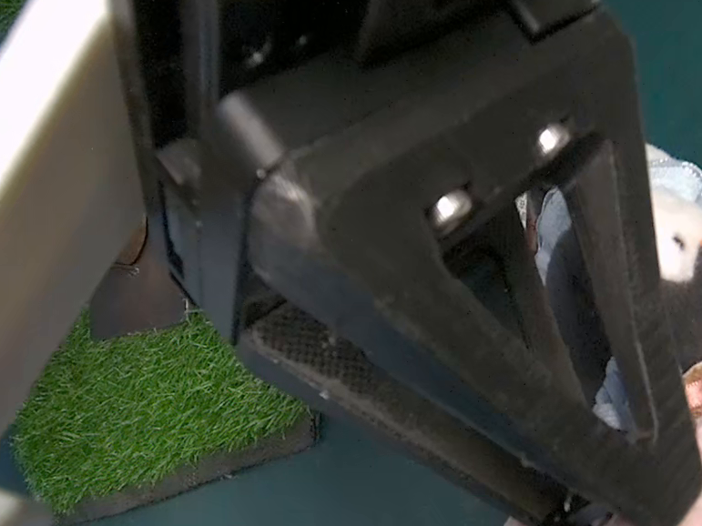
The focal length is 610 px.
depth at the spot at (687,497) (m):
0.087
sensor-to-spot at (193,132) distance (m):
0.091
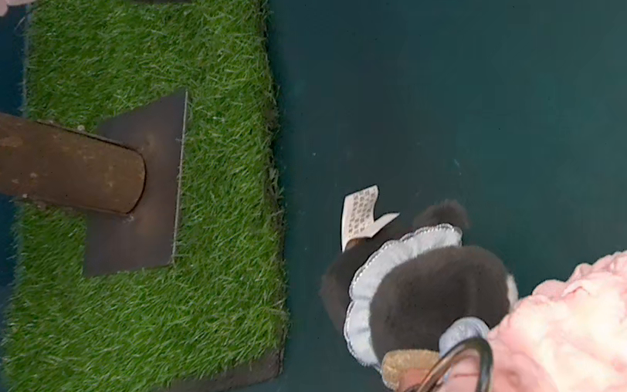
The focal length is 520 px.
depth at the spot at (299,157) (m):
0.396
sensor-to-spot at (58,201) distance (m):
0.461
